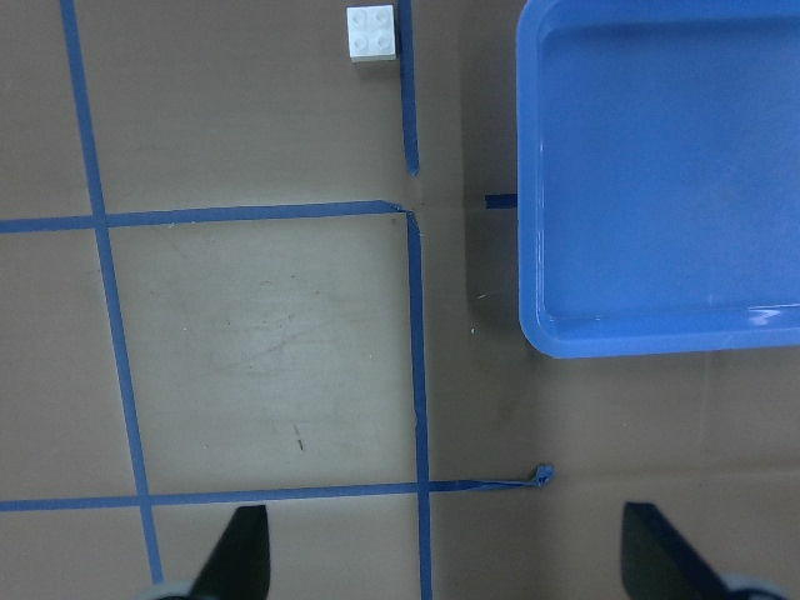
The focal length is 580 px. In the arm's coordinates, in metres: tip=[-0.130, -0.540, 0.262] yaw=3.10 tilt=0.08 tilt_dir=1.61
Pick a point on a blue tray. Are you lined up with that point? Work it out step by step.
Blue tray: pixel (659, 106)
Where the gripper would land: (418, 313)
Error right in the picture ≈ 0.163 m
Error up in the picture ≈ 0.142 m
Picture right, in the arm's axes = (cos(yaw), sin(yaw)) = (cos(3.10), sin(3.10)) = (-0.999, 0.042)
Picture up, in the arm's axes = (-sin(yaw), cos(yaw)) = (-0.042, -0.999)
Move = error right × picture right + error up × picture up = 0.163 × (-0.999, 0.042) + 0.142 × (-0.042, -0.999) = (-0.169, -0.135) m
Goal = tip + move = (-0.130, -0.540) + (-0.169, -0.135) = (-0.299, -0.675) m
Distance to move = √((-0.169)² + (-0.135)²) = 0.216 m
Lined up (within 0.02 m)? 0.216 ≥ 0.02, so no
